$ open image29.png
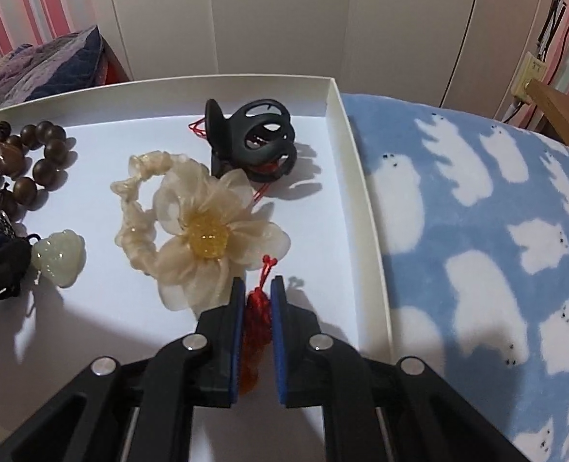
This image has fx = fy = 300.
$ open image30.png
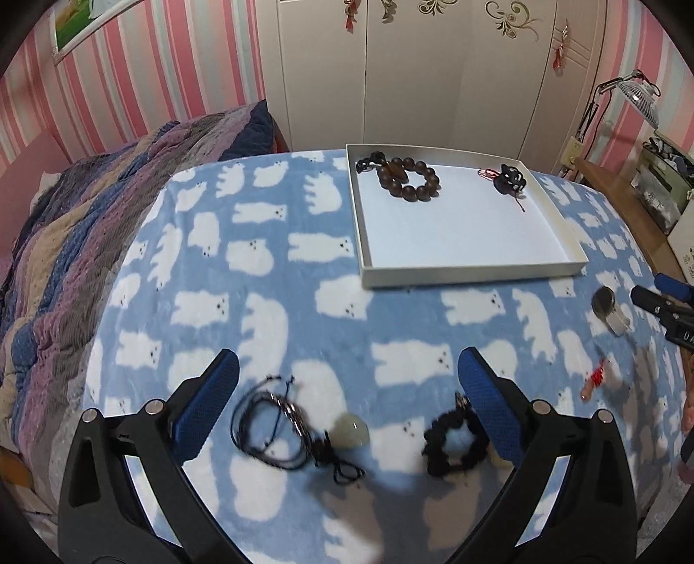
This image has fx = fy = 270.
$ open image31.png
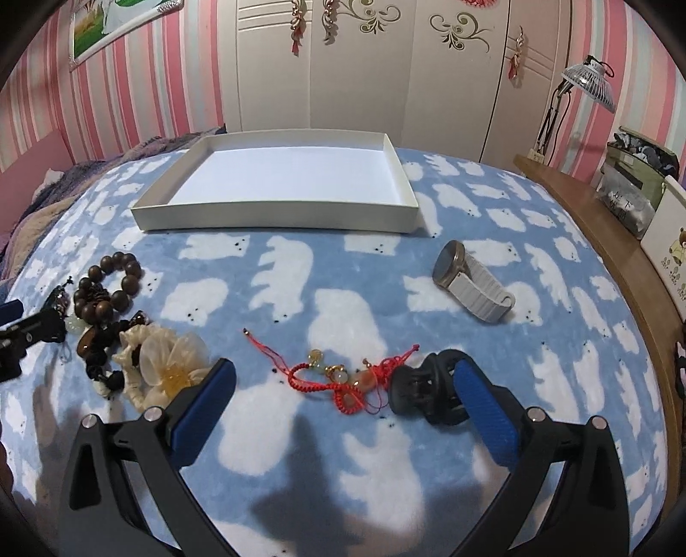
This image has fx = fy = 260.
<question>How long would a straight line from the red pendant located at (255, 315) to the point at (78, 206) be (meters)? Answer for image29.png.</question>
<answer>My estimate is 0.13 meters.</answer>
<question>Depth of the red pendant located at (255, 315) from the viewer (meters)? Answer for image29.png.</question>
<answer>I'd estimate 0.11 meters.</answer>
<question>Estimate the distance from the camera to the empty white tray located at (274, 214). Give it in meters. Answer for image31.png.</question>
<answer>About 0.25 meters.</answer>
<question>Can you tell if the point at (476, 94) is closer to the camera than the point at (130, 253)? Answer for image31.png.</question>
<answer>Nope.</answer>
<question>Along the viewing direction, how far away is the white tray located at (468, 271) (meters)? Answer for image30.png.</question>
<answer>The camera is 0.26 meters from the white tray located at (468, 271).</answer>
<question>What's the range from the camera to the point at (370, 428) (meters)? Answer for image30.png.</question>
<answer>The depth is 0.20 meters.</answer>
